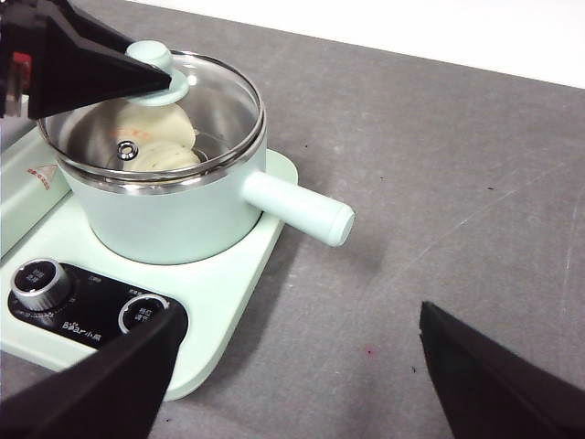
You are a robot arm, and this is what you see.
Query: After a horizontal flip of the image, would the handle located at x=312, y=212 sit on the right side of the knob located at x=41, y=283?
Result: no
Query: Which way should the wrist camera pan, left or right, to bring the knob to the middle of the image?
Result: left
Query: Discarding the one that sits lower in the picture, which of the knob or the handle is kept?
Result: the handle
